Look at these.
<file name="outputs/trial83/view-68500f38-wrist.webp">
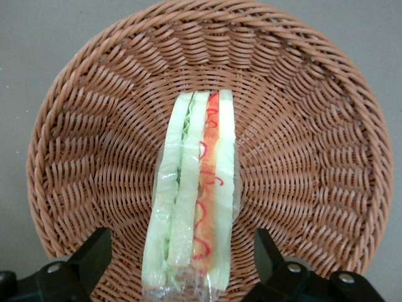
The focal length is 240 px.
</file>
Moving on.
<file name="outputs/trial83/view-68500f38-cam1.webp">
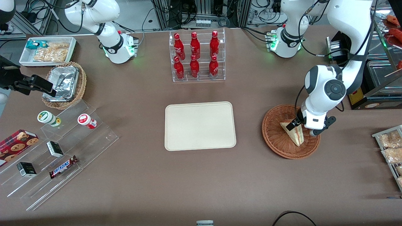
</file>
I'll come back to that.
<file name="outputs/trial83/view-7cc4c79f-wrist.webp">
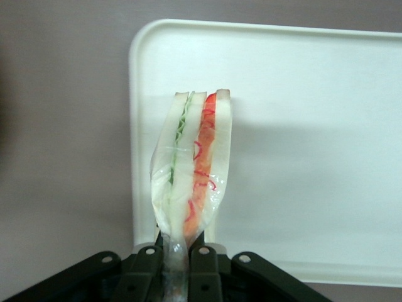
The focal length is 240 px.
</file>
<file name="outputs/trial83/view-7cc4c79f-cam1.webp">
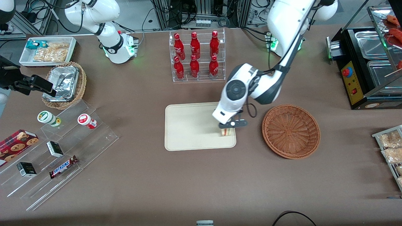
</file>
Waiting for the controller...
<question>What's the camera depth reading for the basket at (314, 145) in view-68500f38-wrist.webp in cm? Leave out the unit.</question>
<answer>22.9</answer>
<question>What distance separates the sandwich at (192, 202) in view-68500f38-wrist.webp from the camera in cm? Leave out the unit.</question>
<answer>14.3</answer>
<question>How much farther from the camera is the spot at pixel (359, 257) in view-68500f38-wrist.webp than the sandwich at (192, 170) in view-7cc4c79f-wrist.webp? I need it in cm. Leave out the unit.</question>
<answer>5.7</answer>
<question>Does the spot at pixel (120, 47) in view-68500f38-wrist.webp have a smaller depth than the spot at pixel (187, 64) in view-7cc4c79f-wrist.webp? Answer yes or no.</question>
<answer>Yes</answer>
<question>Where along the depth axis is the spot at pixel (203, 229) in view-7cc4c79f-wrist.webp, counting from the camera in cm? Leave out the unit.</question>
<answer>13.2</answer>
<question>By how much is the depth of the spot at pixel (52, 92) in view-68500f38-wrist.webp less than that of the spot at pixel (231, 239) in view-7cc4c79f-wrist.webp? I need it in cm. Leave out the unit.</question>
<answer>9.3</answer>
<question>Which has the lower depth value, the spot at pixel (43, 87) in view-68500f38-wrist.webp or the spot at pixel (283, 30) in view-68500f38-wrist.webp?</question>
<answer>spot at pixel (283, 30) in view-68500f38-wrist.webp</answer>
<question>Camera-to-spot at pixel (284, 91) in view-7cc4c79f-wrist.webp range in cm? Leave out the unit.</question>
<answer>23.0</answer>
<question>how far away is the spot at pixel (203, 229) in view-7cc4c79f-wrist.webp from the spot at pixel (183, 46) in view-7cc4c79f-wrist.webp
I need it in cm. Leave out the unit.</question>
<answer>16.4</answer>
